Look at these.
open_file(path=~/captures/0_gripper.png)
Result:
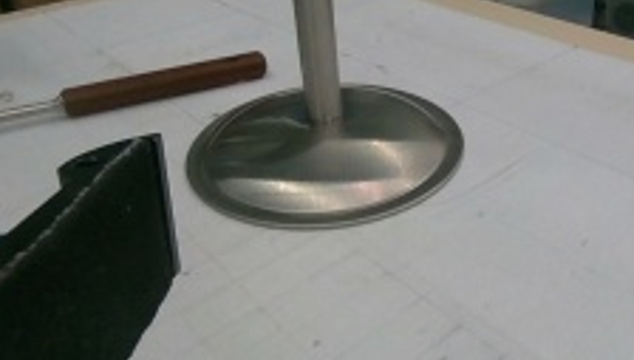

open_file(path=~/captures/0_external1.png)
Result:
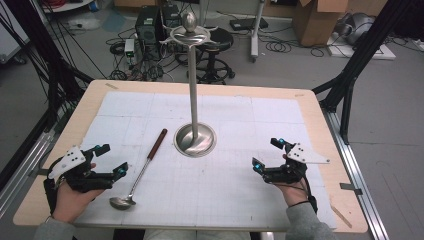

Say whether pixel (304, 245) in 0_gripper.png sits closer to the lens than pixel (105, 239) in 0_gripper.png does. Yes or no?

no

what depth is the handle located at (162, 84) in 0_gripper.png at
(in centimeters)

40.0cm

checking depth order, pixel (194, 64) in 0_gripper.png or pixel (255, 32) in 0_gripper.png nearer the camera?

pixel (194, 64) in 0_gripper.png

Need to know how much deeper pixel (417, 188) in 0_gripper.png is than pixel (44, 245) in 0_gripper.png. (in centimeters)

21.7cm

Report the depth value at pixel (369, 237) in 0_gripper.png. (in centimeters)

26.6cm

